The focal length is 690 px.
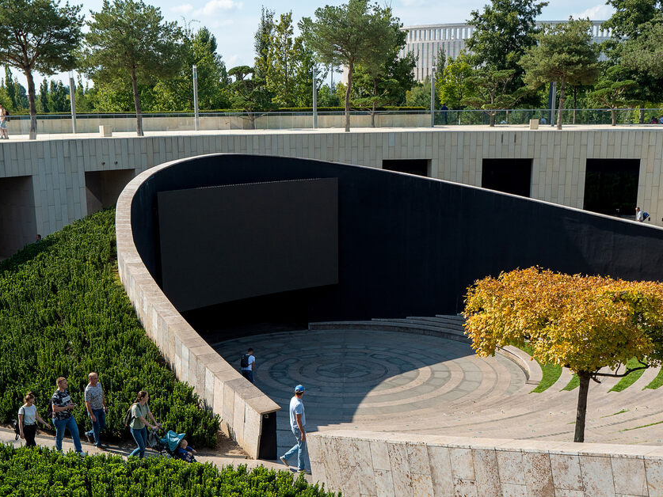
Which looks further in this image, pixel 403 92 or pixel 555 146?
pixel 403 92

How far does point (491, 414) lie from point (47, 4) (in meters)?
26.6

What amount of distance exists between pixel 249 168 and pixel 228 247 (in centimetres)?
322

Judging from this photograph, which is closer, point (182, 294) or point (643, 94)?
point (182, 294)

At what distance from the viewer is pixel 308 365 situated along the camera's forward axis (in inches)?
930

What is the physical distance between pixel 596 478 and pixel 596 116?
3240 centimetres

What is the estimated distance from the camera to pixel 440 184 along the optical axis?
26.5 meters

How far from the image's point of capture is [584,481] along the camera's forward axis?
7.67m

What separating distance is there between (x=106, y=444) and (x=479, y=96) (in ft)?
166

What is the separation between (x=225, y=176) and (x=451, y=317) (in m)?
10.4

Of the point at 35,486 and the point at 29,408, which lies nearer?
the point at 35,486

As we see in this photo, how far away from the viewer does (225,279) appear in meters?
24.6

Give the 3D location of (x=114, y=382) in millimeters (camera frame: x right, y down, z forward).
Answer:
(-3422, 2116, 10841)

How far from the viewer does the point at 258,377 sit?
2229cm

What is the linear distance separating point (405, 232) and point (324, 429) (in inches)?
511

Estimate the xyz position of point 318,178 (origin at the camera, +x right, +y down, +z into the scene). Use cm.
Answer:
(-53, -272, 2685)

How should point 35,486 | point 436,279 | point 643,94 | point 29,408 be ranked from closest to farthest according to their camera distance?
point 35,486 → point 29,408 → point 436,279 → point 643,94

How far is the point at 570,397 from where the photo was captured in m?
18.3

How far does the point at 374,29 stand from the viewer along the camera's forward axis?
37537 mm

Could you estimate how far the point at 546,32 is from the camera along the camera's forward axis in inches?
1553

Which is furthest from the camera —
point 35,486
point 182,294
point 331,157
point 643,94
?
point 643,94

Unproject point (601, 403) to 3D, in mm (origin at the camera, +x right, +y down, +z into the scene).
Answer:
(6599, 3785, 17106)

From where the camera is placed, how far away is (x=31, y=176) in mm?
26441
